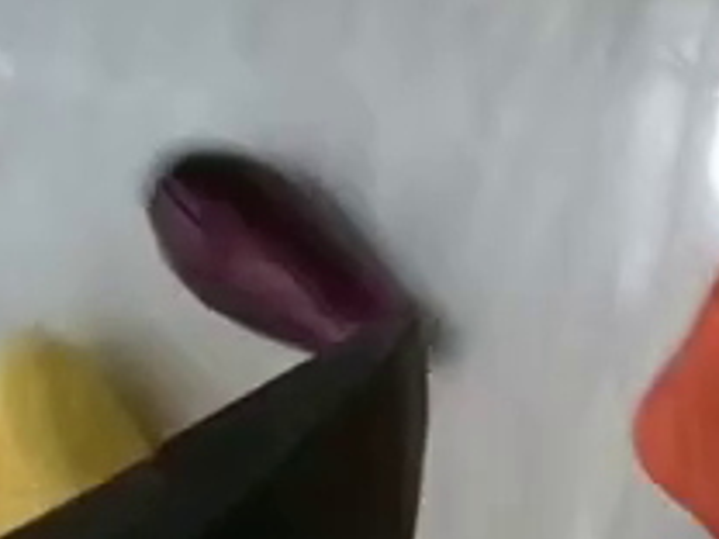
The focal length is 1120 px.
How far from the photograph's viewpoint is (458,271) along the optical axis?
0.663 feet

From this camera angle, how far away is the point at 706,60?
174 mm

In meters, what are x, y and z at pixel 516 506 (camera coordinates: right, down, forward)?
(0.028, 0.041, 0.198)

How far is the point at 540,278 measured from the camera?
0.632ft

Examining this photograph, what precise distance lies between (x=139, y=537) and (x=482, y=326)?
5.31 inches

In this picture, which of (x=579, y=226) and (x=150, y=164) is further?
(x=150, y=164)

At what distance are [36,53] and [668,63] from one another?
0.145 meters

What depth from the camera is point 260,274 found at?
8.10 inches

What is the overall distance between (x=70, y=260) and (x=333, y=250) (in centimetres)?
7.3

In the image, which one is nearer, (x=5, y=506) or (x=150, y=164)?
(x=5, y=506)

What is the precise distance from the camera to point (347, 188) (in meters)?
0.215

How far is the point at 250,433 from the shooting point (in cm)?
8.3

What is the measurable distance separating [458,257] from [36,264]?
0.104 metres

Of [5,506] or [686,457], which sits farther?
[5,506]

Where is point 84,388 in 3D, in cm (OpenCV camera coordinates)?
(-5.0, 2.2, 22.9)

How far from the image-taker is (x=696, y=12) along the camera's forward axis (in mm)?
175

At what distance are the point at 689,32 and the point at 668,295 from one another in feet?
0.143

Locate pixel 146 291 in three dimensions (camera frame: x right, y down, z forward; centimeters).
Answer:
(-4.1, 0.4, 24.4)

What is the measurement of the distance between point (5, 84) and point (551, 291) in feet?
0.454

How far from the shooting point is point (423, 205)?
205mm

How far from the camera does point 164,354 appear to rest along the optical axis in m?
0.241

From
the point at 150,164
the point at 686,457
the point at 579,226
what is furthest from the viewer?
the point at 150,164

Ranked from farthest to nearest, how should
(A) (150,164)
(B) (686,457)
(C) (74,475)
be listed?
(A) (150,164) → (C) (74,475) → (B) (686,457)
